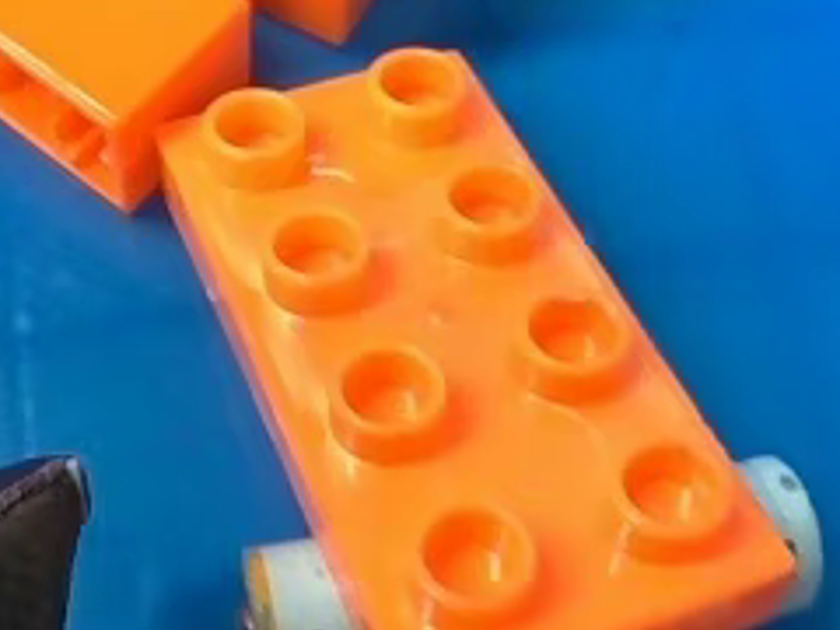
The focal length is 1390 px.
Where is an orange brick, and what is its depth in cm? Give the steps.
Position in the image: (537, 519)
Edges: (284, 449), (621, 304)
Size in the image = √((621 − 284)² + (449 − 304)²) = 367 px
Actual size ≈ 2.9 cm
Depth = focal length × actual size / size in the image = 1390 × 2.9 / 367 = 11.0 cm
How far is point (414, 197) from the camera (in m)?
0.118
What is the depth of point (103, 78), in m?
0.121
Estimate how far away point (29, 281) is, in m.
0.128
